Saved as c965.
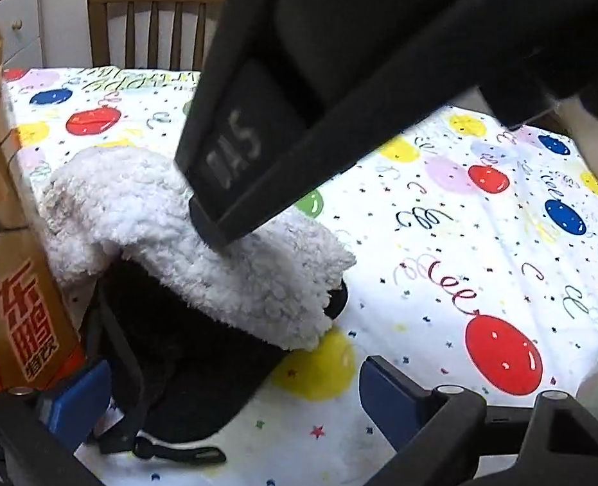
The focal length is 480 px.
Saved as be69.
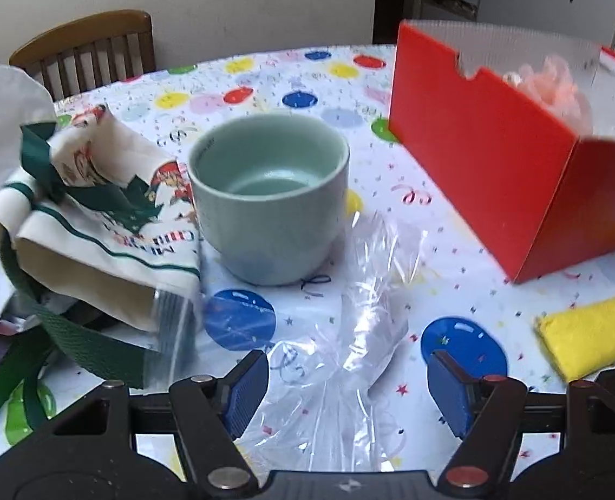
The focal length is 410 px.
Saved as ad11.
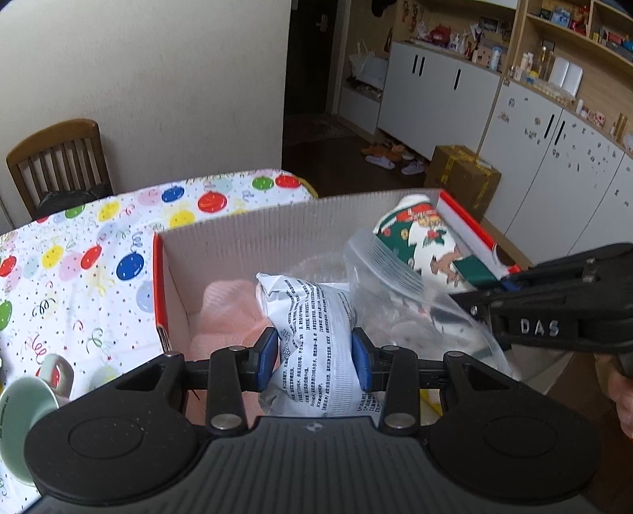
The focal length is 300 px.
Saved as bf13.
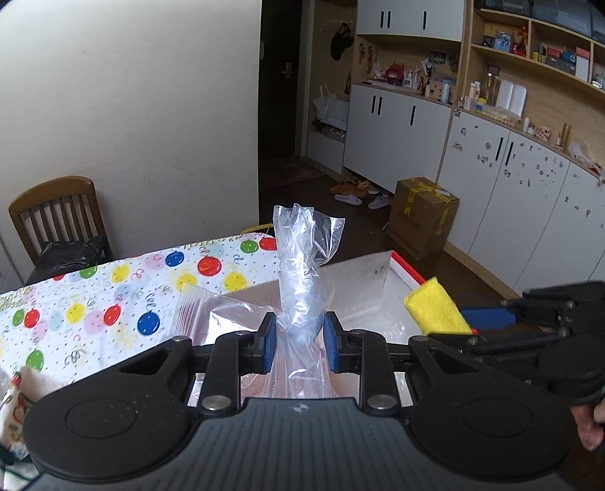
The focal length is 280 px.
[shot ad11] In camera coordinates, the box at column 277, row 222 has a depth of 240 mm.
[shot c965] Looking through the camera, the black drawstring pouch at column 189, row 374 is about 178 mm away.
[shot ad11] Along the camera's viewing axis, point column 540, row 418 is 48 mm out.
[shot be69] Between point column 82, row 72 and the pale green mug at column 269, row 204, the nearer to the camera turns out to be the pale green mug at column 269, row 204.
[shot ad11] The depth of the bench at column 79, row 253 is 311 mm.
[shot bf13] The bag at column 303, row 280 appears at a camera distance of 155 mm.
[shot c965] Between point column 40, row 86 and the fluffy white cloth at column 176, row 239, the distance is 350 mm.
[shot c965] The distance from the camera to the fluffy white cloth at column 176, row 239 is 141 mm.
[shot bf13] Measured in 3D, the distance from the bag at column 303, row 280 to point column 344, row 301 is 240 mm.
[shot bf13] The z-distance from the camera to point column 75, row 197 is 825 mm.
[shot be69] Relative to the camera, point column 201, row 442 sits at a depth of 71 mm.
